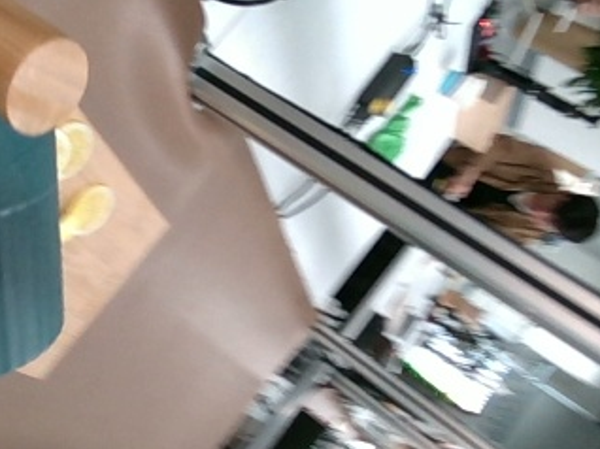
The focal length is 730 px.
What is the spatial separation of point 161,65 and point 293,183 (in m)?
0.532

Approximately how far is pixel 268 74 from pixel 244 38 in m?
0.106

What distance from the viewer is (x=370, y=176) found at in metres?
0.685

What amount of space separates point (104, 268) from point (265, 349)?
2.938 feet

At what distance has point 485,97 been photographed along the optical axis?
176.8cm

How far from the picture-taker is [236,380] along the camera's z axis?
63.35 inches

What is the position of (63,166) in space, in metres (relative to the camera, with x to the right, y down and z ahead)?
(-0.209, -0.051, 0.627)

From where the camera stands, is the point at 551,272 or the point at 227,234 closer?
the point at 551,272

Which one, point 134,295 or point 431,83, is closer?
point 134,295

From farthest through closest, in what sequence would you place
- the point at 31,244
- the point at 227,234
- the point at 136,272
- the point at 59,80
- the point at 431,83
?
the point at 431,83 → the point at 227,234 → the point at 136,272 → the point at 31,244 → the point at 59,80

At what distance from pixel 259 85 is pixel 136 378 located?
57.7 cm

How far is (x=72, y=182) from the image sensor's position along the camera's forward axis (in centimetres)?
65.6

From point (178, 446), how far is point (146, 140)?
965mm

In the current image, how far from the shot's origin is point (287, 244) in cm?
135.0

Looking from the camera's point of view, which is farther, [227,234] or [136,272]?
[227,234]

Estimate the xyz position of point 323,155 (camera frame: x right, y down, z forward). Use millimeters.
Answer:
(20, -65, 701)

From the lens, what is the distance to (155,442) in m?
1.377

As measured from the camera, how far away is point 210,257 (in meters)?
1.084

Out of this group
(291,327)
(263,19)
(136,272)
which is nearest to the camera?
(263,19)

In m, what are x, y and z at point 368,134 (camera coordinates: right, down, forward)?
(0.123, -0.166, 1.389)

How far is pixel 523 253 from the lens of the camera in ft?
2.102

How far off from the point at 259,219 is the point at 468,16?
25.78 inches

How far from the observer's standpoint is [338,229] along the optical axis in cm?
158.3
